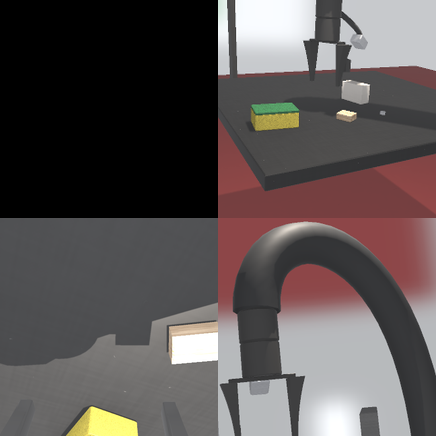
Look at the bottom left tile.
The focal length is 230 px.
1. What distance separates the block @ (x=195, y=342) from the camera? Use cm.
18.4
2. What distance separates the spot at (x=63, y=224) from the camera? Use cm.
15.1
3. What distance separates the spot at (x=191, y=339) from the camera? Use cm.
18.2
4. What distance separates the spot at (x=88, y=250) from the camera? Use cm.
16.0
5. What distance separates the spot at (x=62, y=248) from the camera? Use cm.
16.0
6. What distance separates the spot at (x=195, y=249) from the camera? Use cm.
15.9
